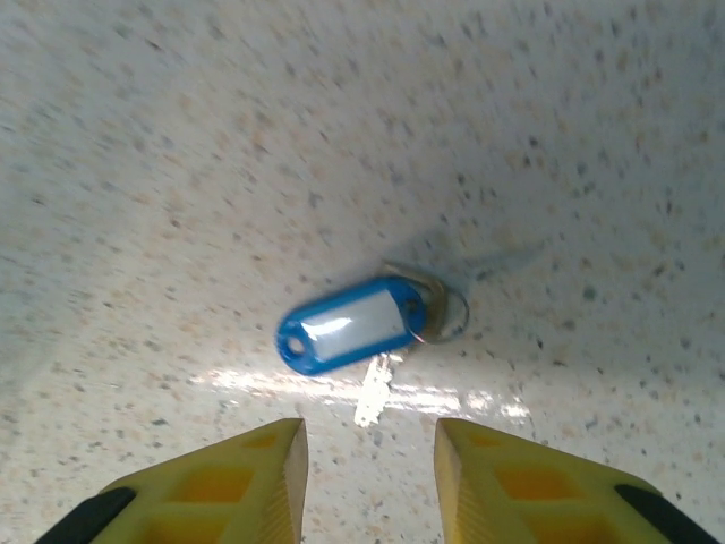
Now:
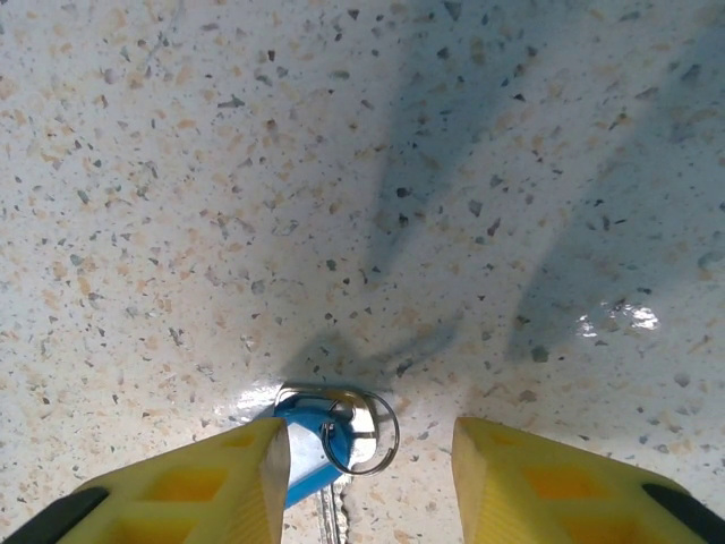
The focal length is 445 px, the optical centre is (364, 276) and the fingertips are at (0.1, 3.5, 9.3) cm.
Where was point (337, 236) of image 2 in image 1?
[473, 158]
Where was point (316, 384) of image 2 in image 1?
[412, 269]
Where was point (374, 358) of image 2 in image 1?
[464, 261]
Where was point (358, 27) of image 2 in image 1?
[547, 20]
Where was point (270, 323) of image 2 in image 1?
[395, 211]
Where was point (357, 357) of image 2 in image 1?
[452, 256]
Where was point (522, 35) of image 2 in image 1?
[656, 62]
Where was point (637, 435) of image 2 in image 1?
[639, 379]
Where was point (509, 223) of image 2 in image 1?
[601, 187]
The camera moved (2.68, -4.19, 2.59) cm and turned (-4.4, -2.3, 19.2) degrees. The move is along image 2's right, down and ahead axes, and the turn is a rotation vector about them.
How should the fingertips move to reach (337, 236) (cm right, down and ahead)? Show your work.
In image 1: (473, 158)
Lens distortion: small
Without the rotation = (473, 158) rotated by (4.4, 2.3, -19.2) degrees = (442, 86)
Shift in y = 86 − 236 = -150 px
Pixels from centre = 86 − 276 = -190 px
Depth = (focal length × move down − pixels from centre × move ahead) / shift = (445 × (-4.19) − (-190) × 2.59) / (-150) = (-1864.55 − (-492.1)) / (-150) = -1372.45 / (-150) = 9.1 cm
Right of the camera = (x − centre x) × depth / focal length = (337 − 364) × 9.1 / 445 = -0.6 cm
Down from the camera = (y − centre y) × depth / focal length = (236 − 276) × 9.1 / 445 = -0.8 cm
Offset = (right, down, depth) − fingertips = (-0.6, -0.8, 9.1) − (0.1, 3.5, 9.3) = (-0.7, -4.3, -0.2) cm
Would the fingertips close on that exact spot? no
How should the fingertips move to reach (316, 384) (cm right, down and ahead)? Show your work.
In image 1: (412, 269)
Lens distortion: small
Without the rotation = (412, 269) rotated by (4.4, 2.3, -19.2) degrees = (419, 217)
Shift in y = 217 − 384 = -167 px
Pixels from centre = 217 − 276 = -59 px
Depth = (focal length × move down − pixels from centre × move ahead) / shift = (445 × (-4.19) − (-59) × 2.59) / (-167) = (-1864.55 − (-152.81)) / (-167) = -1711.74 / (-167) = 10.2 cm
Right of the camera = (x − centre x) × depth / focal length = (316 − 364) × 10.2 / 445 = -1.1 cm
Down from the camera = (y − centre y) × depth / focal length = (384 − 276) × 10.2 / 445 = 2.5 cm
Offset = (right, down, depth) − fingertips = (-1.1, 2.5, 10.2) − (0.1, 3.5, 9.3) = (-1.2, -1.0, 0.9) cm
Would the fingertips close on that exact spot? maybe
